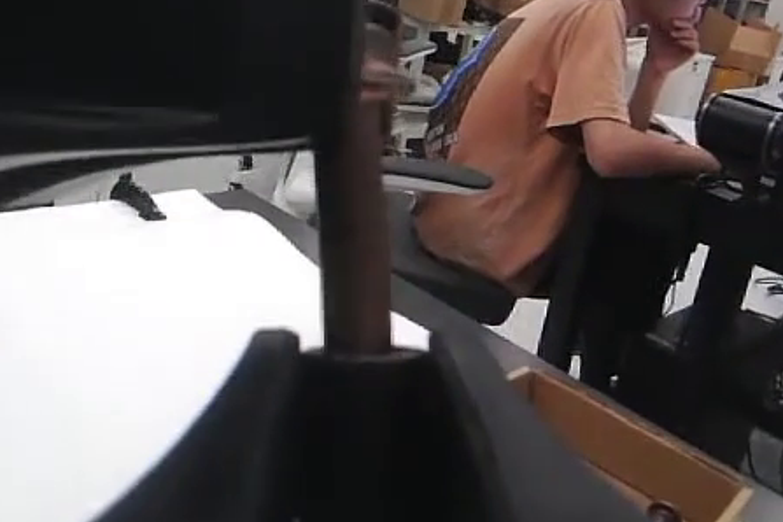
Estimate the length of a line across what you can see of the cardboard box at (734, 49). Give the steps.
Physical size ≈ 25.8 cm
Opposite edges: (729, 67), (742, 25)
Size in the image = √((742 - 729)² + (67 - 25)²) = 44 px
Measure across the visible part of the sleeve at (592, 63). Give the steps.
Physical size ≈ 11.3 cm
Opposite edges: (558, 65), (625, 62)
Size in the image = √((625 - 558)² + (65 - 62)²) = 67 px
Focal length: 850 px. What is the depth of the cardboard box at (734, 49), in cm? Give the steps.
Distance from the camera = focal length × physical size / size in the image = 850 × 25.8 / 44 = 498.4 cm
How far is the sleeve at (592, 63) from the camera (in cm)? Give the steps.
Distance from the camera = focal length × physical size / size in the image = 850 × 11.3 / 67 = 143.4 cm
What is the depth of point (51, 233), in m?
0.762
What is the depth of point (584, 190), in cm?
152.9
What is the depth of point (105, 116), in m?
0.107
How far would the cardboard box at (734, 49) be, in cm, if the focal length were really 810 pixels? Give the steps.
Distance from the camera = focal length × physical size / size in the image = 810 × 25.8 / 44 = 475.0 cm
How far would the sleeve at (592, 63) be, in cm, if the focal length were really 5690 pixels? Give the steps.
Distance from the camera = focal length × physical size / size in the image = 5690 × 11.3 / 67 = 959.7 cm
